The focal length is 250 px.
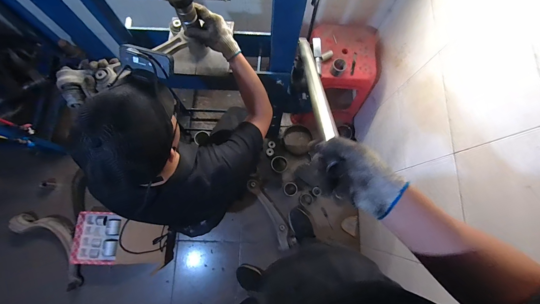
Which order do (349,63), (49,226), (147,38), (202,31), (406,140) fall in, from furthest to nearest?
(49,226) > (349,63) > (406,140) > (147,38) > (202,31)

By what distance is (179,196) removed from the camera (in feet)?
2.74

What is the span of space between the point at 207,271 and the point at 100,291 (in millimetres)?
506

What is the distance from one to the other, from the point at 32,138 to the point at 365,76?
1521mm

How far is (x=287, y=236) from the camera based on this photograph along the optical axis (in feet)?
4.06

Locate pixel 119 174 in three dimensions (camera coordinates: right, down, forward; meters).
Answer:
(-0.291, 0.043, 0.486)

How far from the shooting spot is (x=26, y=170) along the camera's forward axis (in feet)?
4.11

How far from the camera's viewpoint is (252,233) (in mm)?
1281

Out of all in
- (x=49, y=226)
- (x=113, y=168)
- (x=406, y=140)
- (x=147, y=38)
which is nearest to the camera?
(x=113, y=168)

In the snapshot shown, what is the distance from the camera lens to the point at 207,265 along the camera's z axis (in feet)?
4.03

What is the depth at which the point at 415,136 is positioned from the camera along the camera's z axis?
2.814 feet

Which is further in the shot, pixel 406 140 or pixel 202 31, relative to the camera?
pixel 406 140

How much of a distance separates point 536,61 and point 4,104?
6.128 feet

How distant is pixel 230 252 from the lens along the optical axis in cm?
125.8

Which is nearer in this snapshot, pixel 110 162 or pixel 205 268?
pixel 110 162

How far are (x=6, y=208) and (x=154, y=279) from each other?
773 mm

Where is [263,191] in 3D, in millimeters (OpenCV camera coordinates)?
(-33, 204, 1307)

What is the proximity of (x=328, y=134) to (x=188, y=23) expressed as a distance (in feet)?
1.61

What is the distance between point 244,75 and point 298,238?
859 mm

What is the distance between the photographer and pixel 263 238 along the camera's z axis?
1.28 m

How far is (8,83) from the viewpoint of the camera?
44.81 inches

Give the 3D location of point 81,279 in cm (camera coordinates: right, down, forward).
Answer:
(-88.7, 60.1, 117.8)

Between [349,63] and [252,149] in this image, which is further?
[349,63]
